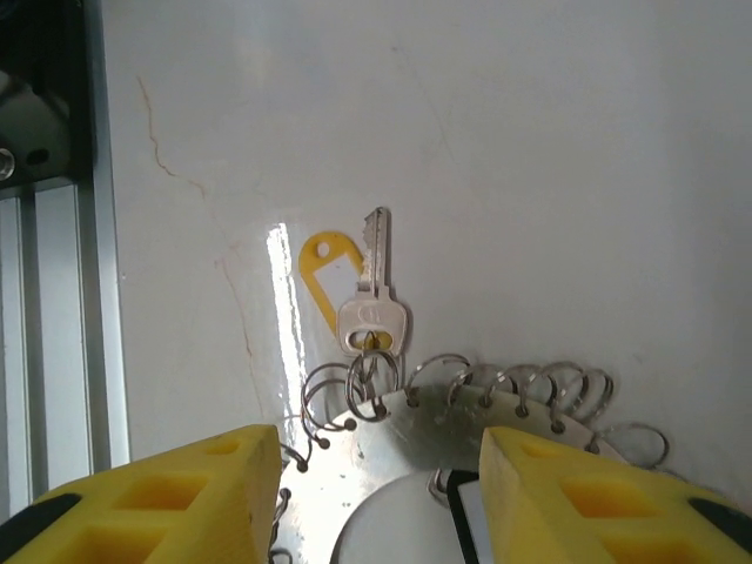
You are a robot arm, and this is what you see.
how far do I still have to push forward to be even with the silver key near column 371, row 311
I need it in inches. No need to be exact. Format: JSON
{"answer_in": 3}

